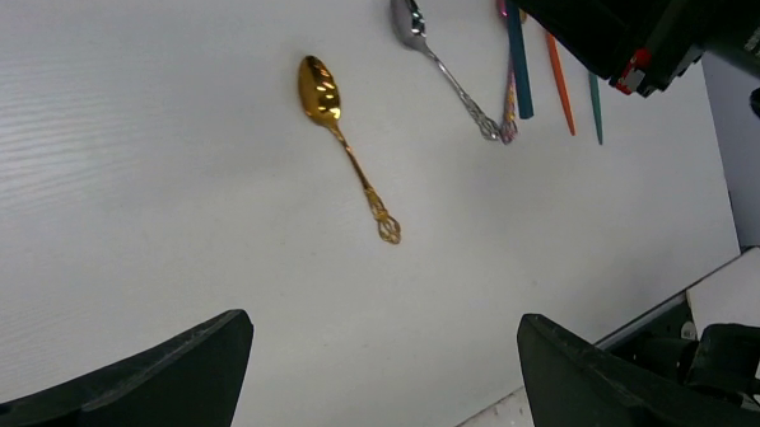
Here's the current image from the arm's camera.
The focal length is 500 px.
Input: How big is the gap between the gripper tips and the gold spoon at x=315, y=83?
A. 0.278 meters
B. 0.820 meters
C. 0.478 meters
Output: A
